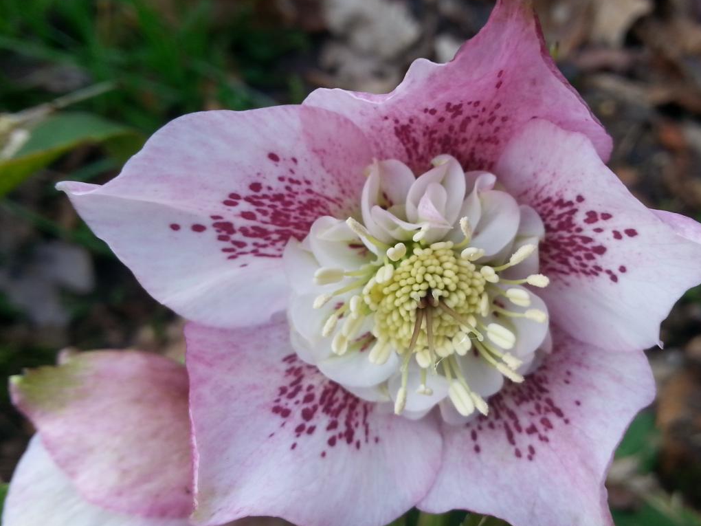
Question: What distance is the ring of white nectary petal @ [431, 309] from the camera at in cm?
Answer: Roughly 11.8cm.

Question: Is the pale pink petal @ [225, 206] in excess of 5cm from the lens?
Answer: yes

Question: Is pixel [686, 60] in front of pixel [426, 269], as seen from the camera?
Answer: no

